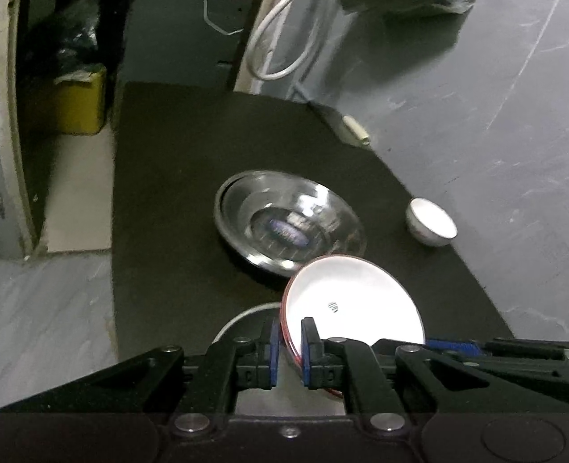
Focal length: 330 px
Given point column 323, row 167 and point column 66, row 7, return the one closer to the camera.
point column 323, row 167
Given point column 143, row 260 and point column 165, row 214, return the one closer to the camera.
point column 143, row 260
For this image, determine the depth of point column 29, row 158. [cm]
127.9 cm
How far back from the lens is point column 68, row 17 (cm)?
115.9 cm
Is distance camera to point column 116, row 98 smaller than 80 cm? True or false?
false
